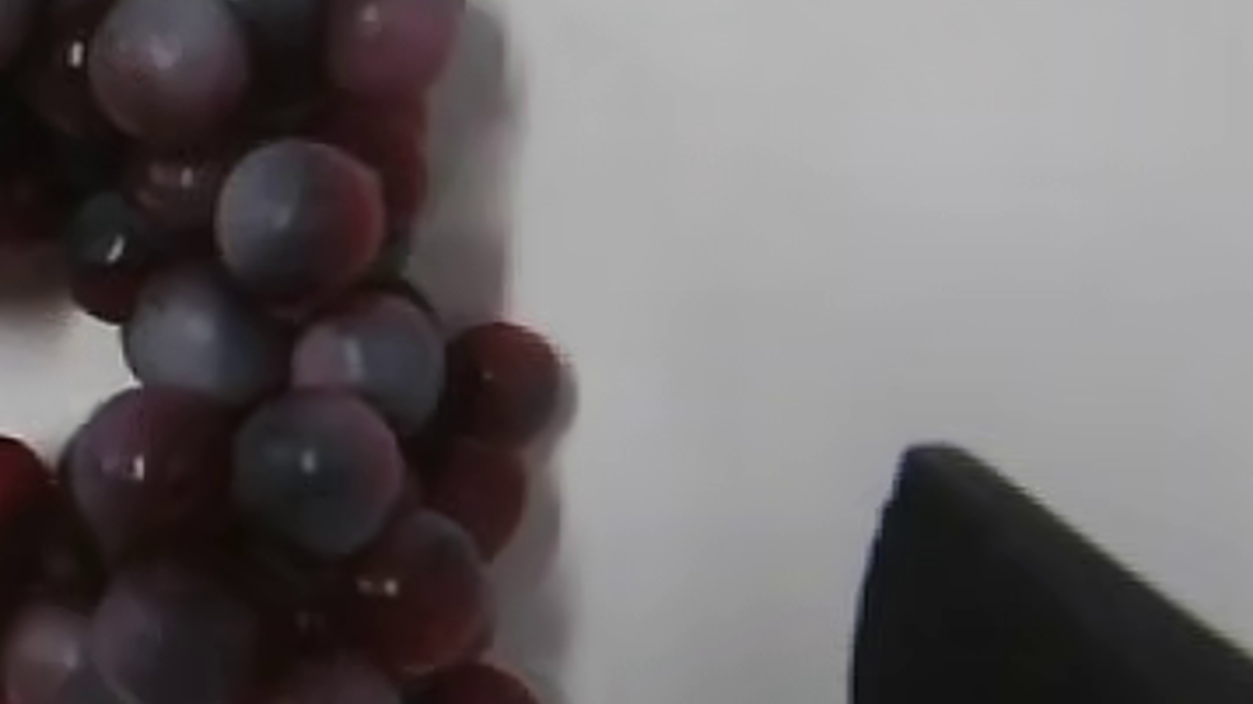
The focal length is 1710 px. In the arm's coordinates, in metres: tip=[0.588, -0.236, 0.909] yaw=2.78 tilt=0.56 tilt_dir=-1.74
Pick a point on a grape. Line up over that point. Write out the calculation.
Grape: pixel (71, 68)
Where the gripper would land: (446, 544)
Offset right in the picture ≈ -0.043 m
Offset up in the picture ≈ 0.057 m
Picture right, in the arm's axes = (cos(yaw), sin(yaw)) = (cos(2.78), sin(2.78)) = (-0.935, 0.354)
Picture up, in the arm's axes = (-sin(yaw), cos(yaw)) = (-0.354, -0.935)
Move = offset right × picture right + offset up × picture up = -0.043 × (-0.935, 0.354) + 0.057 × (-0.354, -0.935) = (0.020, -0.069) m
Goal = tip + move = (0.588, -0.236) + (0.020, -0.069) = (0.608, -0.305) m
Length of the move = √(0.020² + (-0.069)²) = 0.072 m
Already lined up (within 0.02 m)? 0.072 ≥ 0.02, so no
